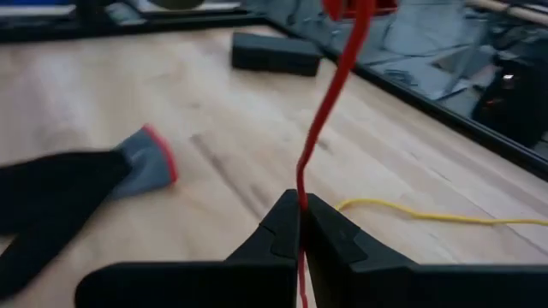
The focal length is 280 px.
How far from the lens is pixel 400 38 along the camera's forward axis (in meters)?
3.679

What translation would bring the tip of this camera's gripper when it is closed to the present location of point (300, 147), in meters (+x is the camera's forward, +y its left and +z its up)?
(0.229, -0.020, 0.028)

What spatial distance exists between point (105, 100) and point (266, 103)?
0.693 ft

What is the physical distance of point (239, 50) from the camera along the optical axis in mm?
457

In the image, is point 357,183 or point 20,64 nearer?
point 357,183

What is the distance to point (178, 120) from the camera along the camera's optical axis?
0.344 m

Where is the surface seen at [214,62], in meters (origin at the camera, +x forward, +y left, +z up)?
(0.484, 0.108, 0.164)

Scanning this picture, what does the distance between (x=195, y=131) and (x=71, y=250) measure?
0.562 feet

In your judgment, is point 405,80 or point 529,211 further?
point 405,80

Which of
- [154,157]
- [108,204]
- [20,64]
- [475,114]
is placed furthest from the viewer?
[475,114]

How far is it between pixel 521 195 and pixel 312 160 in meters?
0.261

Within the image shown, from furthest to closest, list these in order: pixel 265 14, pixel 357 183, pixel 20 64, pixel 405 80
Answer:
pixel 405 80 → pixel 265 14 → pixel 20 64 → pixel 357 183

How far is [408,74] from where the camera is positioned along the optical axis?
273.5cm

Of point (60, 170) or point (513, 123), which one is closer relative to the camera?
point (60, 170)

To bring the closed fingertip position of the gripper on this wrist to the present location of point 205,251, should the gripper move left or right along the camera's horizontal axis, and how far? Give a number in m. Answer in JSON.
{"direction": "left", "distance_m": 0.066}

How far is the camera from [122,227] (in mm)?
224

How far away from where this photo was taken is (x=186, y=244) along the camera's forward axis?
22.1 centimetres

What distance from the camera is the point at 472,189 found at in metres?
0.329

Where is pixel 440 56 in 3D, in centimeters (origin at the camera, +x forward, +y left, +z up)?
(334.0, -200.6, 121.5)

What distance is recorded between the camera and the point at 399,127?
41.4cm

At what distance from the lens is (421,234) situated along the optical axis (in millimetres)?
264

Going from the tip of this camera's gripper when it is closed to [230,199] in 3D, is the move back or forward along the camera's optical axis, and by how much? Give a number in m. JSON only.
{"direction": "forward", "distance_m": 0.153}

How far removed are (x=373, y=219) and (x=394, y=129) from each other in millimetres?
186

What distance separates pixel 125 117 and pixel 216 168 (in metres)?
0.139

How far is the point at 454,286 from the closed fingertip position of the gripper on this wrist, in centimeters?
7.5

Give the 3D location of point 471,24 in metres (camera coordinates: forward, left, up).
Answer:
(3.892, -2.780, 1.869)

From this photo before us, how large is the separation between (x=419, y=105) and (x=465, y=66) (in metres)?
2.858
